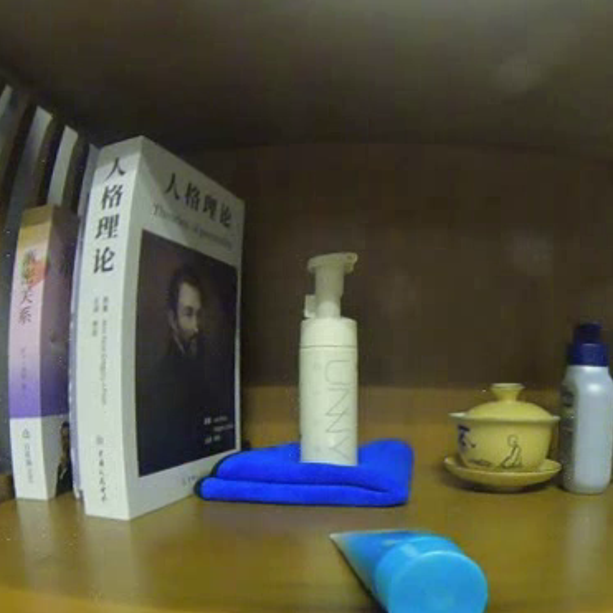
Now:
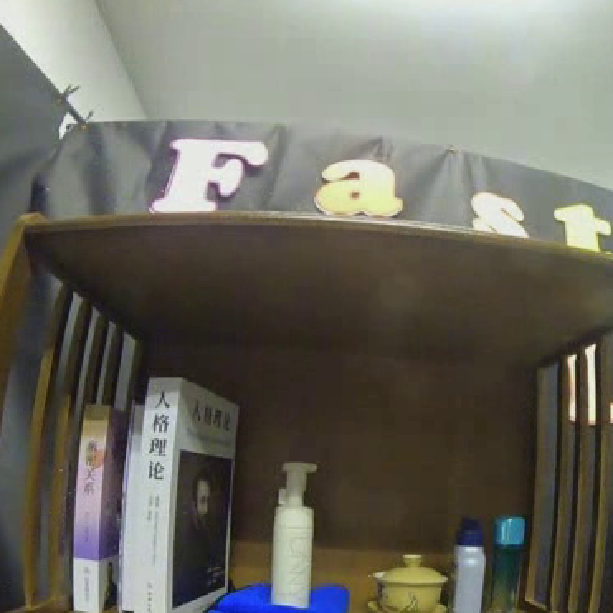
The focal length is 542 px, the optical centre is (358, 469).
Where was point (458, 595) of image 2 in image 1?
[578, 440]
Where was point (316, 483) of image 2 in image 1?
[359, 289]
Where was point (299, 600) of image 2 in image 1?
[342, 455]
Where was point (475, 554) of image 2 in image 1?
[598, 377]
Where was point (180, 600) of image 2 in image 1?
[153, 464]
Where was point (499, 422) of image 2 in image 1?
[601, 222]
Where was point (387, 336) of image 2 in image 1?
[442, 98]
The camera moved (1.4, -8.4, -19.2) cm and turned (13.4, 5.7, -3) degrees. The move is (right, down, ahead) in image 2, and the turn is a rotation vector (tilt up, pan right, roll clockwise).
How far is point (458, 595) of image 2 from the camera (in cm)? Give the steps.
In image 1: (578, 440)
Lens distortion: too large to triangulate
Depth ≈ 57.2 cm
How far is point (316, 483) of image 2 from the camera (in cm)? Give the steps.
In image 1: (359, 289)
Lens distortion: too large to triangulate
Depth ≈ 69.5 cm
